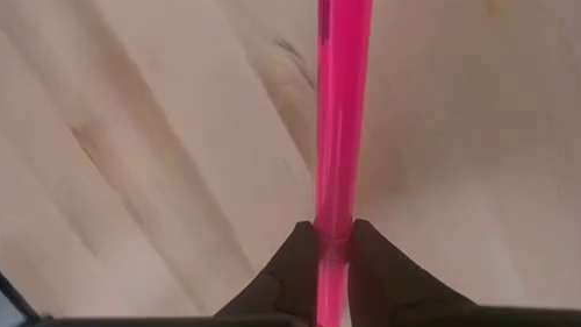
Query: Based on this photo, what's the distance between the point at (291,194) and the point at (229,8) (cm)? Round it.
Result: 6 cm
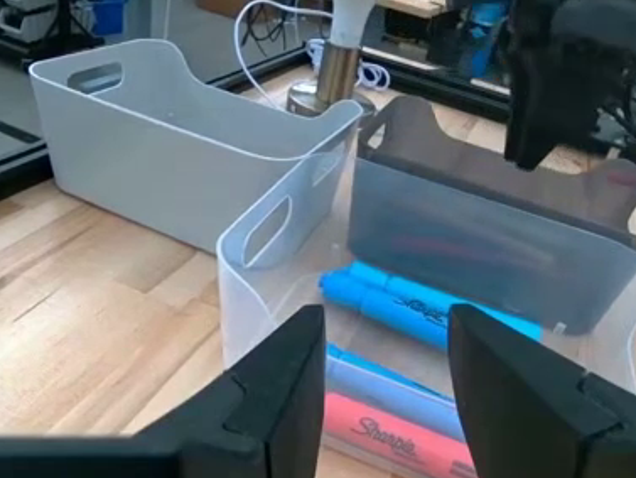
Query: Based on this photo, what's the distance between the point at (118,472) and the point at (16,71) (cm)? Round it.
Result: 333 cm
